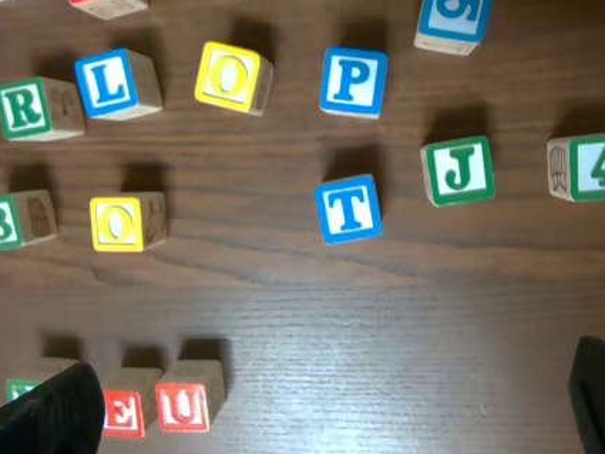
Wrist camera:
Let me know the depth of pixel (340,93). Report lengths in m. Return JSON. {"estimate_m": 0.224}
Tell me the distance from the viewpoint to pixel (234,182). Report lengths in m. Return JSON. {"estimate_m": 0.272}
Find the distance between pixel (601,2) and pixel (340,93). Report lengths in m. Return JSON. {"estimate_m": 0.141}
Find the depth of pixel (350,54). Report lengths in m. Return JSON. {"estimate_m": 0.221}
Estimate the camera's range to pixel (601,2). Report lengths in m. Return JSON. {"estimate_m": 0.224}
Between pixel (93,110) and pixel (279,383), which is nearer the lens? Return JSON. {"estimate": "pixel (93,110)"}
